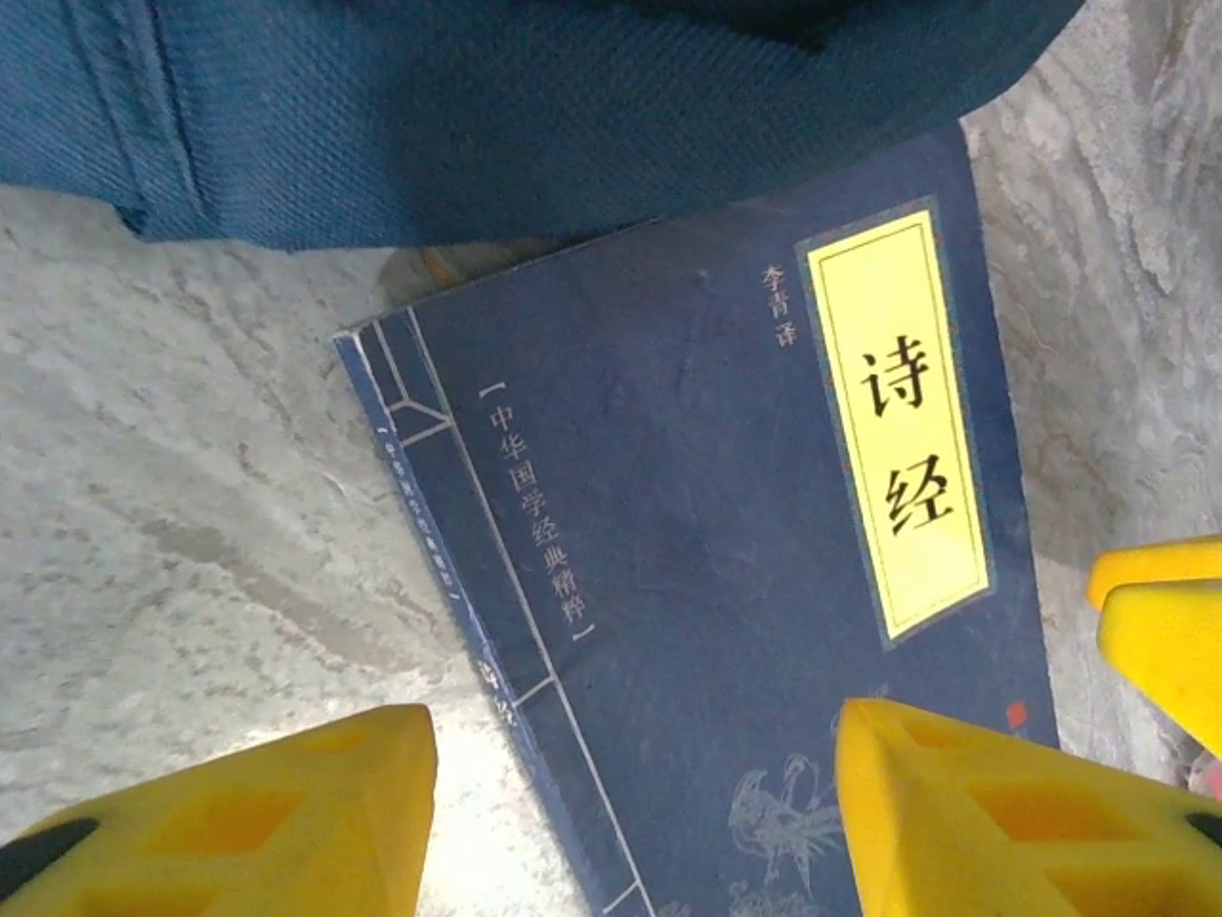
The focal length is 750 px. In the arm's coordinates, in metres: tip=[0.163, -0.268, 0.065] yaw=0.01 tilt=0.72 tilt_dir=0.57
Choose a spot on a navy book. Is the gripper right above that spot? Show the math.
Navy book: pixel (701, 453)
Where the gripper would land: (477, 645)
Offset right in the picture ≈ 0.047 m
Offset up in the picture ≈ 0.030 m
Picture right, in the arm's axes = (cos(yaw), sin(yaw)) = (cos(0.01), sin(0.01)) = (1.000, 0.010)
Picture up, in the arm's axes = (-sin(yaw), cos(yaw)) = (-0.010, 1.000)
Move = offset right × picture right + offset up × picture up = 0.047 × (1.000, 0.010) + 0.030 × (-0.010, 1.000) = (0.047, 0.030) m
Target = tip + move = (0.163, -0.268) + (0.047, 0.030) = (0.210, -0.238) m
Length of the move = √(0.047² + 0.030²) = 0.056 m
Lined up (within 0.02 m)? 0.056 ≥ 0.02, so no
